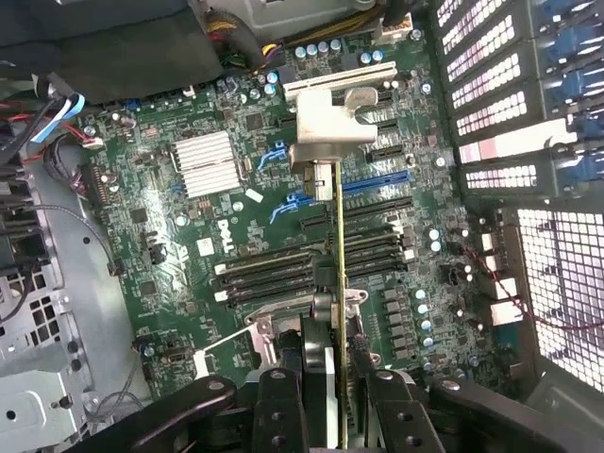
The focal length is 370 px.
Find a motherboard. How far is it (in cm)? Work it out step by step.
Location: (217, 235)
Opposite edges: (121, 285), (460, 203)
Size in the image = √((460 - 121)² + (285 - 203)²) = 349 px
Physical size ≈ 28.3 cm
Distance = focal length × physical size / size in the image = 370 × 28.3 / 349 = 30.0 cm
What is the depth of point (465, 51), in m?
0.25
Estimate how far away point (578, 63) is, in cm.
17.8
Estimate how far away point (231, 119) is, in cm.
28.8
